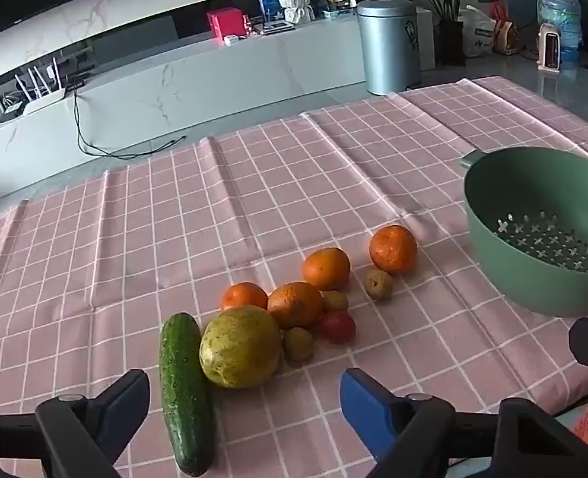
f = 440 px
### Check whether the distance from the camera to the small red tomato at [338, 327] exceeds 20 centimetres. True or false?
True

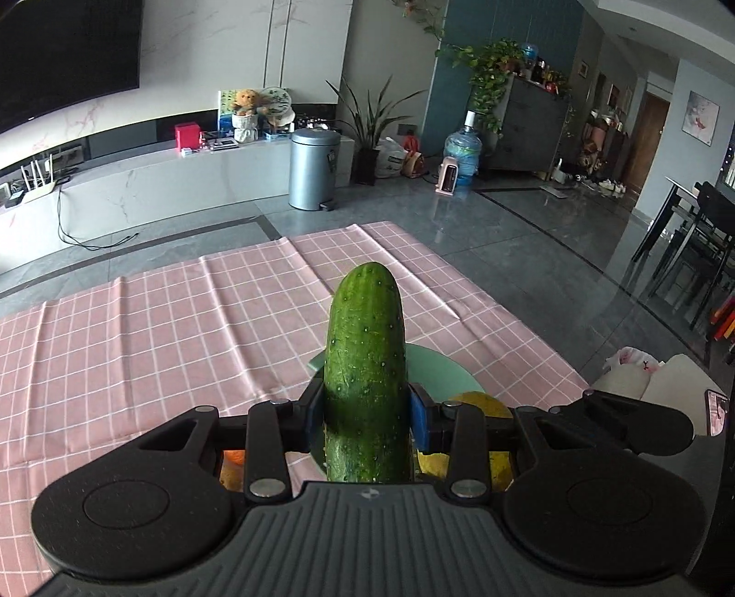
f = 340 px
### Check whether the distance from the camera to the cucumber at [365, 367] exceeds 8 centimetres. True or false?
True

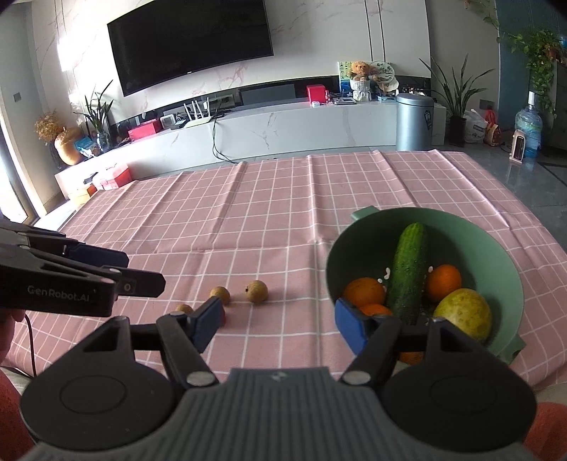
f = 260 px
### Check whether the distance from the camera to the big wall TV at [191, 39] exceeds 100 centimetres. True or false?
True

